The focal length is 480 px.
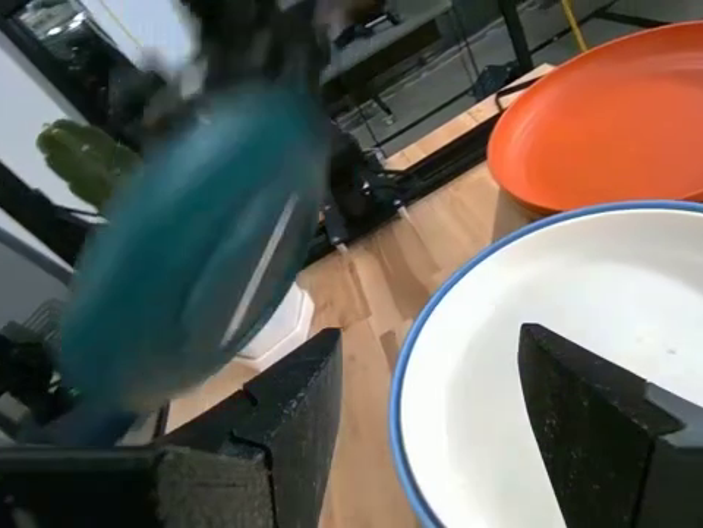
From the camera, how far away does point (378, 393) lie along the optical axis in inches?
19.48

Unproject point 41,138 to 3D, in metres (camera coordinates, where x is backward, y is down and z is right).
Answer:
(-0.464, -0.118, -0.290)

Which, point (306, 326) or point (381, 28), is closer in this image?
point (306, 326)

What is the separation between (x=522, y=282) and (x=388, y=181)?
1.645ft

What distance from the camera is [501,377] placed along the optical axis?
24.5cm

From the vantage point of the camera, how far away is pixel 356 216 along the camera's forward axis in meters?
0.738

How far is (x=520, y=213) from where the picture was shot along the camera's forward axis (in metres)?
0.342

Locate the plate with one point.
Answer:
[495, 374]

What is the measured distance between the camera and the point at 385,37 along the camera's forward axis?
964mm

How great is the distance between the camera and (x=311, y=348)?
9.2 centimetres

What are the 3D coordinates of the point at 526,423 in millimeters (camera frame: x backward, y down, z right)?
(-228, 79, 87)

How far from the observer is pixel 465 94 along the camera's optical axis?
9.696 feet

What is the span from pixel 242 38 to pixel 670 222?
0.260 meters

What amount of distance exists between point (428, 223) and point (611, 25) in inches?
106.51

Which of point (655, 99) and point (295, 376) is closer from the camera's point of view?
point (295, 376)

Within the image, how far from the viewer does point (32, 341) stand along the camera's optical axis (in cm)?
82.4

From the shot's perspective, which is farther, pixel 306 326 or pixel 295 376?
pixel 306 326

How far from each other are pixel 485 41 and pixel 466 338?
11.415 feet
